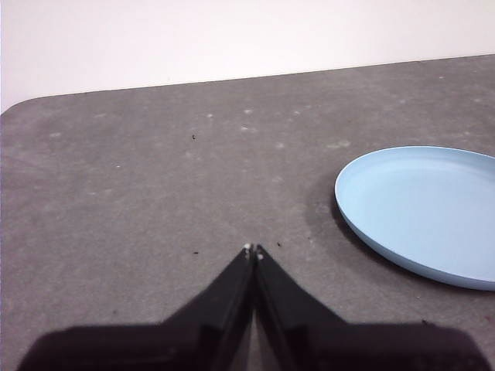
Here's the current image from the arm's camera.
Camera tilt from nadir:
58°
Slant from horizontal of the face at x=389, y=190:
4°
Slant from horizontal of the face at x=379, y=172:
29°
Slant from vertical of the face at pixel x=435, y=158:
49°
